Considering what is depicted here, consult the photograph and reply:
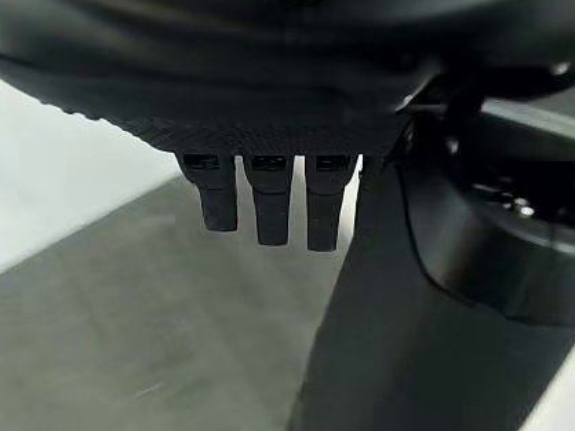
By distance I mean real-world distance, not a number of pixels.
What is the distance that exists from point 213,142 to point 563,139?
62 mm

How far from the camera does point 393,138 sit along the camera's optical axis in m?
0.08

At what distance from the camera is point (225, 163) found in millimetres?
113

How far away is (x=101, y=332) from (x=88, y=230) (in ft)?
0.54

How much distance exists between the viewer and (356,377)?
7.6 centimetres

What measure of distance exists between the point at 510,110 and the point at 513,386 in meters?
0.04

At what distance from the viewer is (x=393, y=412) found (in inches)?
2.83

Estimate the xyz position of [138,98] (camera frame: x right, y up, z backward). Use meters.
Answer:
(-0.023, 0.018, -0.066)

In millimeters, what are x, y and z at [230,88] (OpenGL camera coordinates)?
(-8, 18, -62)

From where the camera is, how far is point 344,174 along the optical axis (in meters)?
0.11

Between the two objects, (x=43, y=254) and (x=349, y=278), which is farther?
(x=43, y=254)

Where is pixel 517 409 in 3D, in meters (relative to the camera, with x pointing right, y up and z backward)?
(0.036, -0.031, -0.065)

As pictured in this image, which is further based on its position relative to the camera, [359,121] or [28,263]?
[28,263]

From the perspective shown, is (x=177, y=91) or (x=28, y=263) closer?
(x=177, y=91)

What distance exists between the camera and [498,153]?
64mm

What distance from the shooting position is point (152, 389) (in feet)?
1.94

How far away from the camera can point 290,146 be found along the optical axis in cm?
8.4

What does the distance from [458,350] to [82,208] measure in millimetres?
691

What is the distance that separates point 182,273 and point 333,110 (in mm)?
618

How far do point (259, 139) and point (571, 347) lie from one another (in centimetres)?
6.3

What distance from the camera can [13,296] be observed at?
0.65 meters
